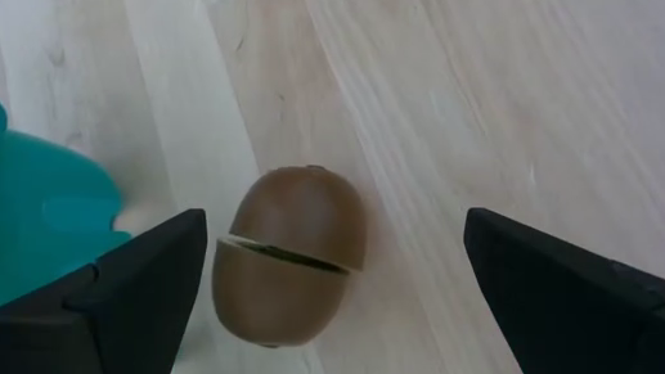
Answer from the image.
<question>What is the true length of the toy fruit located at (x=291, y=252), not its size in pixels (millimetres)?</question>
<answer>64mm</answer>
